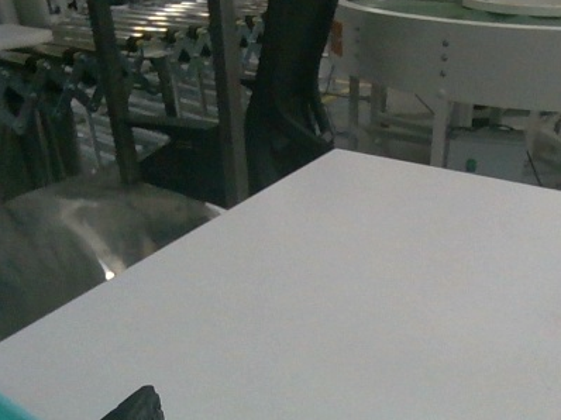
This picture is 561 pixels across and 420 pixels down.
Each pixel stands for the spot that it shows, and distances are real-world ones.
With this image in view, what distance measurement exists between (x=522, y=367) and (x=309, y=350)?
18.6cm

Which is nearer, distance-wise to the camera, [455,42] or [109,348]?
[109,348]

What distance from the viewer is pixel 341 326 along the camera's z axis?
530 mm

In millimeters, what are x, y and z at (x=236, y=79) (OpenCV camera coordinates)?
(-89, -268, 1234)

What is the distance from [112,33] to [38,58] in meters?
0.317

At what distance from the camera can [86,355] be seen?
51.2cm

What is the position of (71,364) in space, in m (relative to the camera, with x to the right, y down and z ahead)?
(-0.179, 0.134, 0.503)

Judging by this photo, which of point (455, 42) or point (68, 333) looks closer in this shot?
point (68, 333)

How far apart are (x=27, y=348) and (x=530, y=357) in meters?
0.446

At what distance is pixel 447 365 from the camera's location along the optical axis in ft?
1.540

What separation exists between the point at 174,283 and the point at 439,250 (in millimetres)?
300

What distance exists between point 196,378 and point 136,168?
1.163 m

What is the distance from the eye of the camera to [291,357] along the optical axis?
0.495 metres

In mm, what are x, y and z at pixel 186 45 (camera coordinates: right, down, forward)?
(-300, -534, 1976)

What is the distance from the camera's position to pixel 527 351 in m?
0.478

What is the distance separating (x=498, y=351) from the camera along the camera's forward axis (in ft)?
1.577

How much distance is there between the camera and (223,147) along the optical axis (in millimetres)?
1286

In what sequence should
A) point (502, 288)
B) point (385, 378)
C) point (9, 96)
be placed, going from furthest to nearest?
point (9, 96) → point (502, 288) → point (385, 378)

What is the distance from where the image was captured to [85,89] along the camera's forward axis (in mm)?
1722

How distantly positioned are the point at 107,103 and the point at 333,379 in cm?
119.0

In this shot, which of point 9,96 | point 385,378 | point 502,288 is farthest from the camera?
point 9,96

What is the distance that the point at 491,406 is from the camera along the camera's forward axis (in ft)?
1.381
